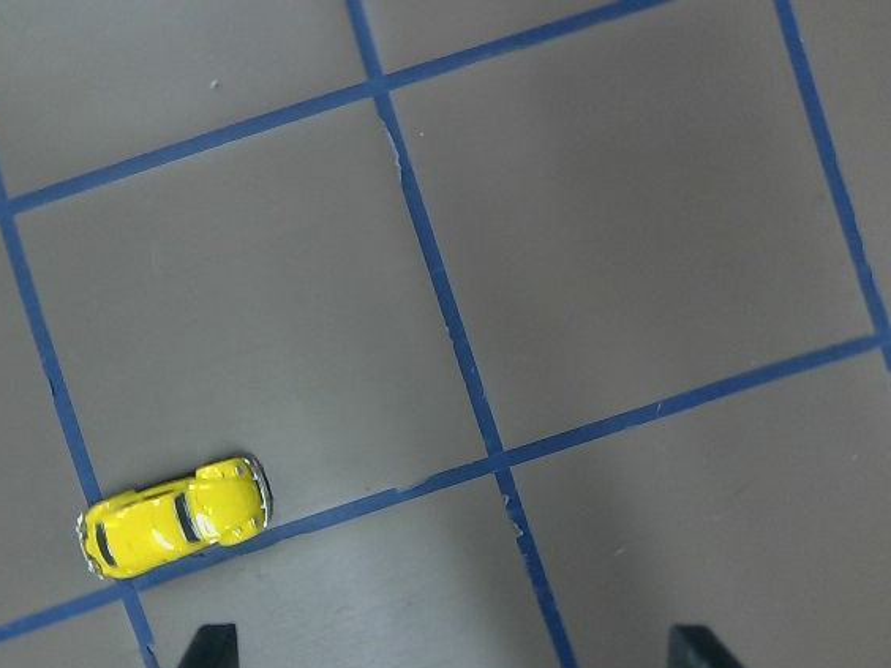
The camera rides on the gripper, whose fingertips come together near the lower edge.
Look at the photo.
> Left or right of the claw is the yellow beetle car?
left
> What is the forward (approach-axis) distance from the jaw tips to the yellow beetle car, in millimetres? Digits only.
246
